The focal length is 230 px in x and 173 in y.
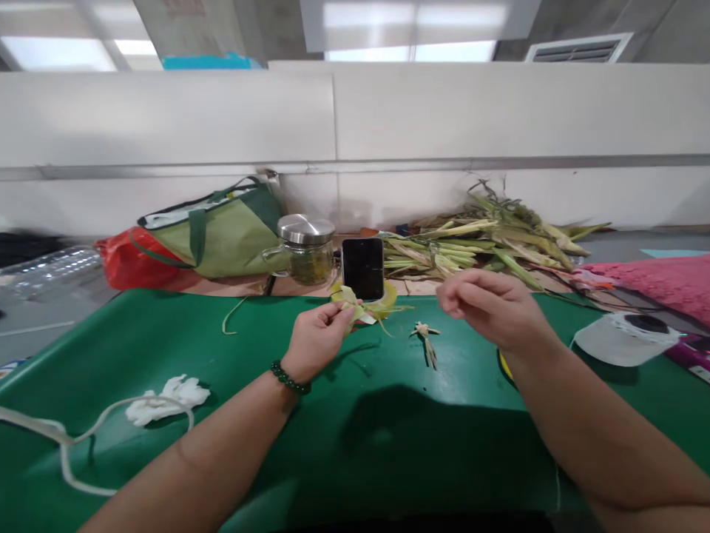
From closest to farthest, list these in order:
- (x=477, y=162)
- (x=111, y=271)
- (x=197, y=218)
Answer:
(x=197, y=218) < (x=111, y=271) < (x=477, y=162)

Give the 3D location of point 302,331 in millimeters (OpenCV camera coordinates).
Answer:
(-60, 98, 256)

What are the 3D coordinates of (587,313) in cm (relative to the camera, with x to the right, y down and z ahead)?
(45.3, 12.3, 47.0)

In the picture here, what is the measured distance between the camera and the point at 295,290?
0.495 meters

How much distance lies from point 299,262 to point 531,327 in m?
0.382

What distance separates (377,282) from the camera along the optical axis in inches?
17.00

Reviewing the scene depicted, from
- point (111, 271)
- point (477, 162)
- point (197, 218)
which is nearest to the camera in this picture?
point (197, 218)

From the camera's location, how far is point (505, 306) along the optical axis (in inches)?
7.55

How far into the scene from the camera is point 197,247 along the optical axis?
15.69 inches

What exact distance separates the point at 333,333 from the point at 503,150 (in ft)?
2.319

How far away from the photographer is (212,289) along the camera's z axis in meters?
0.509

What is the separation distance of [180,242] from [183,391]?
0.305 metres

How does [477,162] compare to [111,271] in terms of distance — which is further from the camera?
[477,162]

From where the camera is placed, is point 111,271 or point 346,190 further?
point 346,190

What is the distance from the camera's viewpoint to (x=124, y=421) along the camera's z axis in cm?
25.4

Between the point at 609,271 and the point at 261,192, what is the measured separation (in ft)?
2.648

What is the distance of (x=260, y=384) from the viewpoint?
228 mm

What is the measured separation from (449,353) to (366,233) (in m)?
0.530

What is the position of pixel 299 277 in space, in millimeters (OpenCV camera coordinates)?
(-122, 32, 499)

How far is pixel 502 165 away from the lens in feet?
2.018

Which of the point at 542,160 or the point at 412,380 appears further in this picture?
the point at 542,160

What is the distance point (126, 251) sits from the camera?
49.6cm

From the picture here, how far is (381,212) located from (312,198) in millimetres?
213
